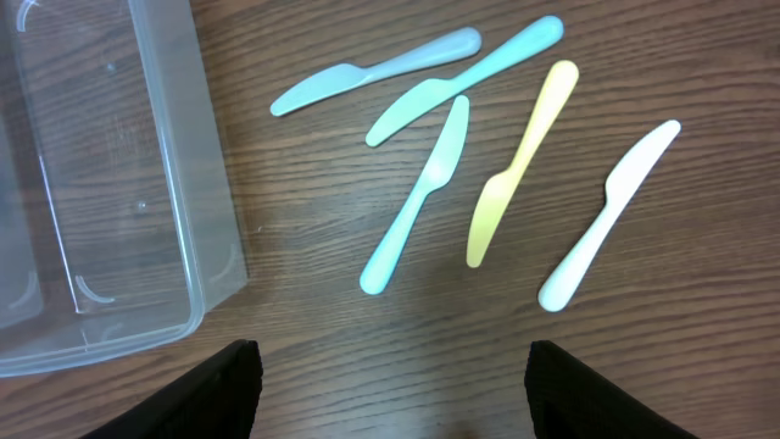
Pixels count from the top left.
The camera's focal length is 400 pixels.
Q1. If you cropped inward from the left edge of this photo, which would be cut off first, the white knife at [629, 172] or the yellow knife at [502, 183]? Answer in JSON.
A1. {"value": "the yellow knife"}

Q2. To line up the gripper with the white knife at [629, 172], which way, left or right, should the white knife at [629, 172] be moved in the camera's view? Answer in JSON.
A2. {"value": "left"}

